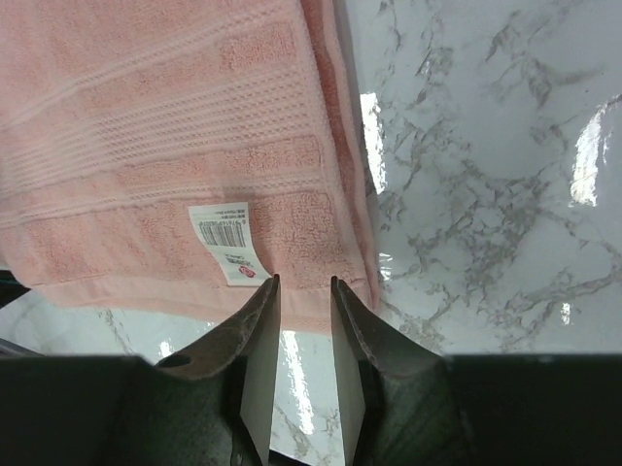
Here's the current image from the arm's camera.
How far off is the spot at pixel column 198, row 308 from whoever took this picture?
Options: 101.0 centimetres | 61.7 centimetres | 23.0 centimetres | 37.7 centimetres
Answer:
23.0 centimetres
For my depth test, please say which of the spot at pixel column 315, row 108 and the spot at pixel column 562, row 112 is the farther object.
Options: the spot at pixel column 562, row 112 | the spot at pixel column 315, row 108
Answer:
the spot at pixel column 315, row 108
Estimate the true distance between the spot at pixel column 315, row 108 and the spot at pixel column 562, row 112.
Options: 8.0 centimetres | 3.7 centimetres
Answer:
8.0 centimetres
Tell me the distance from the viewpoint to the spot at pixel column 248, row 234.
Options: 33.4 centimetres | 8.5 centimetres | 16.9 centimetres | 66.2 centimetres
Answer:
16.9 centimetres
Tell me the distance from the camera to the spot at pixel column 294, row 182.
Options: 11.2 centimetres | 15.9 centimetres
Answer:
15.9 centimetres
Say the depth of the spot at pixel column 535, row 61.
Options: 2.5 centimetres | 1.2 centimetres | 11.4 centimetres | 5.3 centimetres
Answer:
11.4 centimetres
Distance from the spot at pixel column 198, row 308 to the spot at pixel column 294, row 182?
Options: 5.6 centimetres | 11.5 centimetres | 2.8 centimetres | 23.4 centimetres
Answer:
11.5 centimetres
